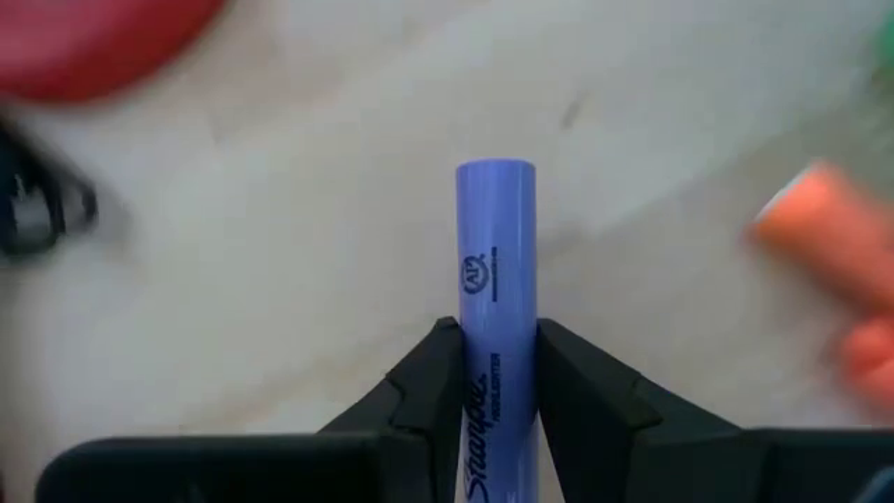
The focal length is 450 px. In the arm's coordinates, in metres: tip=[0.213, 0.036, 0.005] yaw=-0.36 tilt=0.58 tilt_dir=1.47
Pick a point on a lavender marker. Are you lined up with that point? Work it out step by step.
Lavender marker: at (497, 222)
Going straight down, the gripper lands at: (492, 335)
Offset right in the picture ~ 0.004 m
Offset up in the picture ~ 0.022 m
Picture right, in the arm's axes = (cos(yaw), sin(yaw)) = (cos(-0.36), sin(-0.36)) = (0.936, -0.352)
Picture up, in the arm's axes = (-sin(yaw), cos(yaw)) = (0.352, 0.936)
Move = offset right * picture right + offset up * picture up = 0.004 * (0.936, -0.352) + 0.022 * (0.352, 0.936) = (0.011, 0.019) m
New position = tip + move = (0.213, 0.036) + (0.011, 0.019) = (0.224, 0.055) m
Length of the move = sqrt(0.011**2 + 0.019**2) = 0.022 m
Lined up (within 0.02 m)? 0.022 >= 0.02, so no
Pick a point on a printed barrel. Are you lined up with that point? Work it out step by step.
Printed barrel: at (488, 370)
Going straight down, the gripper lands at: (492, 335)
Offset right in the picture ~ 0.000 m
Offset up in the picture ~ -0.008 m
Picture right, in the arm's axes = (cos(yaw), sin(yaw)) = (cos(-0.36), sin(-0.36)) = (0.936, -0.352)
Picture up, in the arm's axes = (-sin(yaw), cos(yaw)) = (0.352, 0.936)
Move = offset right * picture right + offset up * picture up = 0.000 * (0.936, -0.352) + (-0.008) * (0.352, 0.936) = (-0.003, -0.007) m
New position = tip + move = (0.213, 0.036) + (-0.003, -0.007) = (0.210, 0.029) m
Length of the move = sqrt((-0.003)**2 + (-0.007)**2) = 0.008 m
Lined up (within 0.02 m)? 0.008 < 0.02, so yes
